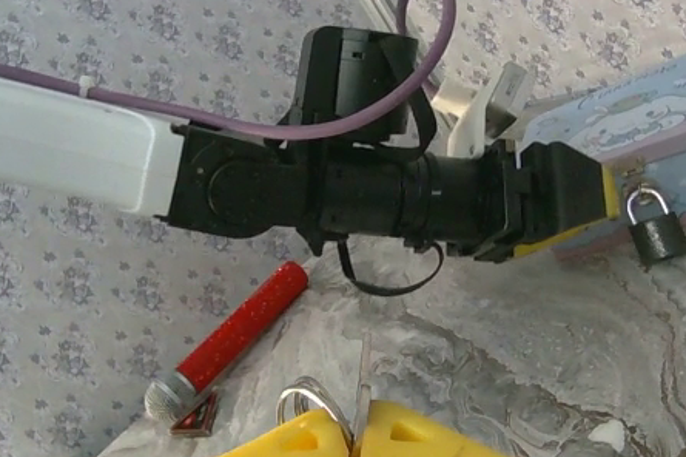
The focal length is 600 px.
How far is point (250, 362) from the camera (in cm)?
66.2
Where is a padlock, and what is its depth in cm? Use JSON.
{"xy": [660, 241], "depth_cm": 40.4}
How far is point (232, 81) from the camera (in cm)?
81.9
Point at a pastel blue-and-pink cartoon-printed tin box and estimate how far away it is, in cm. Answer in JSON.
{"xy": [685, 127], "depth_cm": 39.5}
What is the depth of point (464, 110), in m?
0.434
